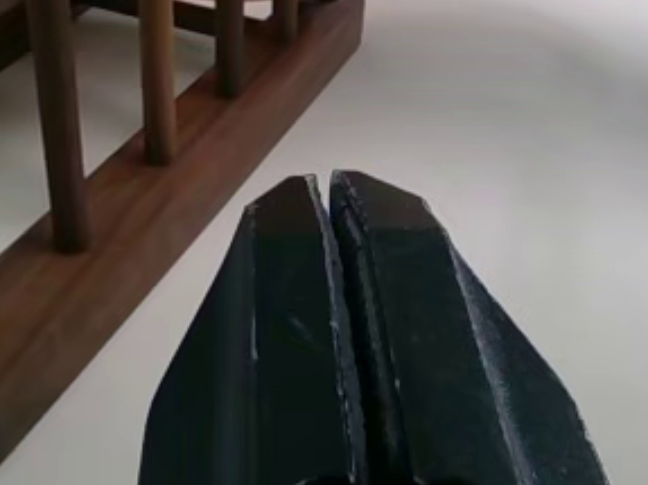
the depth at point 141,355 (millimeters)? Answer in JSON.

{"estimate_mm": 201}

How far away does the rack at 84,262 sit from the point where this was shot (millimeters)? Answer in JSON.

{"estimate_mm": 195}

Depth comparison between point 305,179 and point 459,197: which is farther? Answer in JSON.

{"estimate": "point 459,197"}

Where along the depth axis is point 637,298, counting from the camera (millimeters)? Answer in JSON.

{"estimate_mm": 227}

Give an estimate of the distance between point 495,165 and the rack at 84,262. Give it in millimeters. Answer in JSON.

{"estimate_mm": 128}

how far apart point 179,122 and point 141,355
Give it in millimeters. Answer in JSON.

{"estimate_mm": 68}

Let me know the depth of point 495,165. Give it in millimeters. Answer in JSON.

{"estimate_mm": 266}

